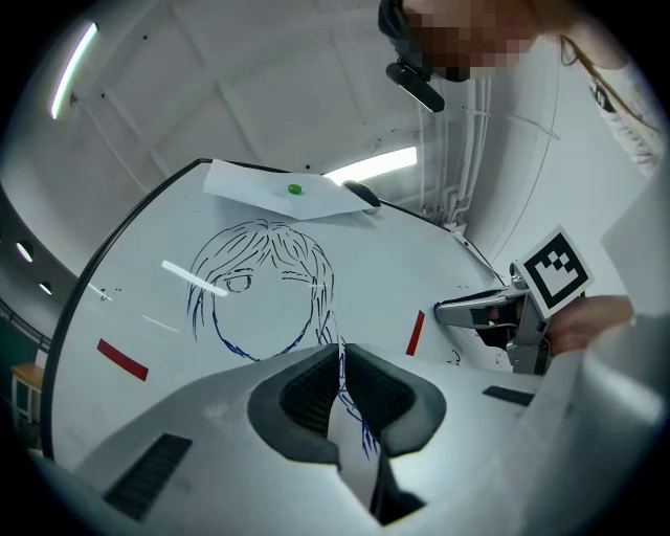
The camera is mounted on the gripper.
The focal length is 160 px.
how about the green magnet at (293, 191), is it farther than 13 centimeters from the camera

Yes

how far away is point (463, 198) from the camera in this shot

Around 177.0 centimeters

What's the z-distance of point (228, 221) from the camera?

Around 18.6 centimeters

Point (438, 222) from the green magnet at (293, 191), distance?

Around 297.4 centimeters

